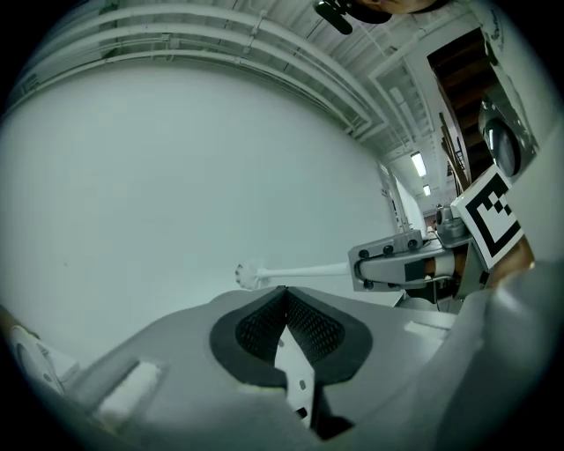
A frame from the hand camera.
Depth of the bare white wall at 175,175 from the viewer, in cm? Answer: 41.5 cm
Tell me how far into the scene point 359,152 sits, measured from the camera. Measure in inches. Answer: 54.1 in
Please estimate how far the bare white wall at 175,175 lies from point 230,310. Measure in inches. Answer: 22.2 in
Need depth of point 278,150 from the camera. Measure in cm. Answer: 70.7 cm
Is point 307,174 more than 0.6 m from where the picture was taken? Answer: yes
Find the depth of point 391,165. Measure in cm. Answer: 219.4 cm
